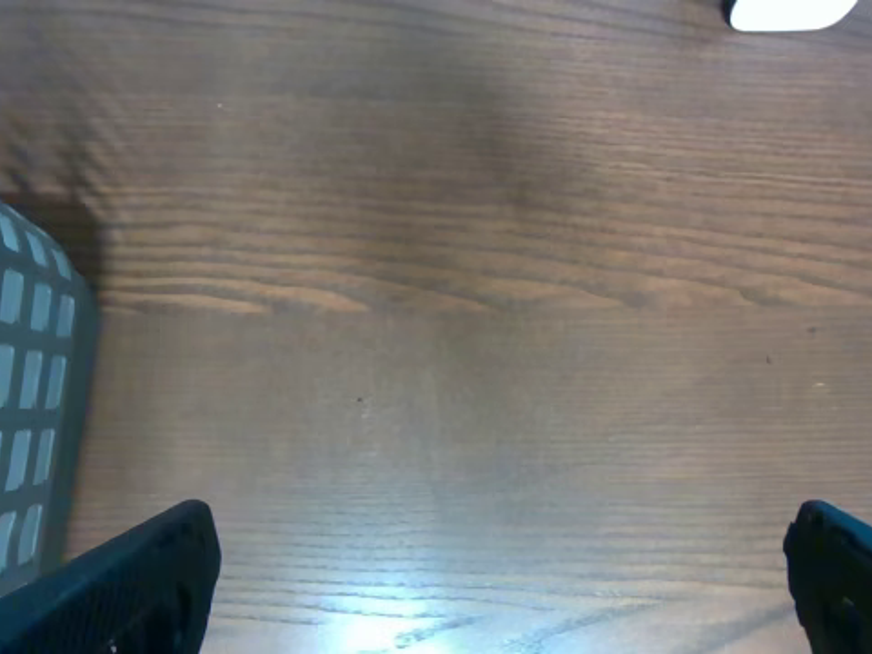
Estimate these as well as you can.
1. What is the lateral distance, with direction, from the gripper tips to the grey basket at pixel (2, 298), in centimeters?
Should be 21.1 cm to the left.
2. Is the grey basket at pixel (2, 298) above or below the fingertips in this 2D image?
In the 2D image, the grey basket at pixel (2, 298) is above the fingertips.
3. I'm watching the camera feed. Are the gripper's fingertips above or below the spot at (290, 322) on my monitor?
In the photo, the gripper's fingertips are below the spot at (290, 322).
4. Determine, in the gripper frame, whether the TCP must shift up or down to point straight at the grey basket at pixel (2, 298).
It's down in the gripper's frame.
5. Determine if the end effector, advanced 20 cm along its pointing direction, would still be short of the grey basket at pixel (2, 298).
No.
